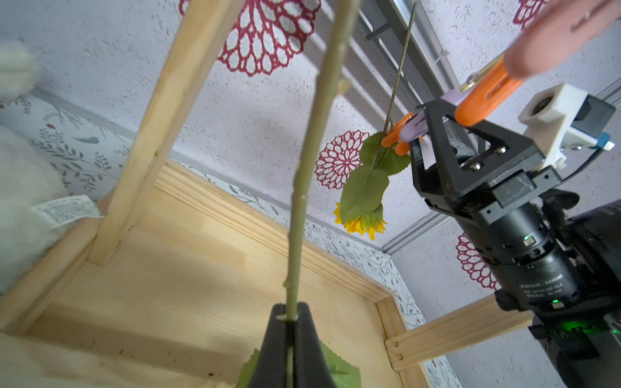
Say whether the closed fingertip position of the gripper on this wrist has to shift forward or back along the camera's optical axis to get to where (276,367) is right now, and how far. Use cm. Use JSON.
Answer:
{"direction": "back", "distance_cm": 3.4}

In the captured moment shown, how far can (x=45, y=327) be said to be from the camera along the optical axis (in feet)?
0.556

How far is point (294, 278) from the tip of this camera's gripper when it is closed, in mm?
25

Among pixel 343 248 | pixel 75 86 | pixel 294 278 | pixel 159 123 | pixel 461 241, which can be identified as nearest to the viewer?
pixel 294 278

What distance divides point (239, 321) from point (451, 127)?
0.309 m

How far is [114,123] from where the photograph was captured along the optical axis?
373 millimetres

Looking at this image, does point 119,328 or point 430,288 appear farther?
point 430,288

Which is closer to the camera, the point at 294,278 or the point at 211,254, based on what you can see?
the point at 294,278

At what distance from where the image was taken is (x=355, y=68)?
0.410 metres

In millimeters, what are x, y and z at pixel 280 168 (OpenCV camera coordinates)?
(-37, -53, 523)

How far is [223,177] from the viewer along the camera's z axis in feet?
1.519

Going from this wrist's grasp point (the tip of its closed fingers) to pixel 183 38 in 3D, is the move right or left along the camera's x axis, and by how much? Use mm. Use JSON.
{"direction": "left", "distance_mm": 62}

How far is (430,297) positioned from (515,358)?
218 mm

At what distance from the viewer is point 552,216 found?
0.175 metres

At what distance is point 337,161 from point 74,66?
496 millimetres

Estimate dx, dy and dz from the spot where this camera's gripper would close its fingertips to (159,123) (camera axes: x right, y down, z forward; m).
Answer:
(-0.089, -0.093, 0.047)

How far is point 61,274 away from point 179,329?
11.5cm

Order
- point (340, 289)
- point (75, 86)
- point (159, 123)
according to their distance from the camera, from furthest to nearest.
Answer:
point (340, 289) → point (75, 86) → point (159, 123)

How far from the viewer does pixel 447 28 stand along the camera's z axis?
0.393m

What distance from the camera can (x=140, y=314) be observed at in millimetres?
215

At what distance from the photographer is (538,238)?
177mm

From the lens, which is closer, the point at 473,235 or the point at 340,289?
the point at 473,235

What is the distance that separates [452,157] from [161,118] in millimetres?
220

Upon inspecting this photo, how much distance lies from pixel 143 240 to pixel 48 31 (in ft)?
0.992

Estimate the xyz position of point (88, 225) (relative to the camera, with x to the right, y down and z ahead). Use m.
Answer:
(-0.179, 0.027, 0.187)

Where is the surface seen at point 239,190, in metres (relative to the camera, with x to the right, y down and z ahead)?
(-0.118, -0.003, 0.461)

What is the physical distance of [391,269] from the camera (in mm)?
744
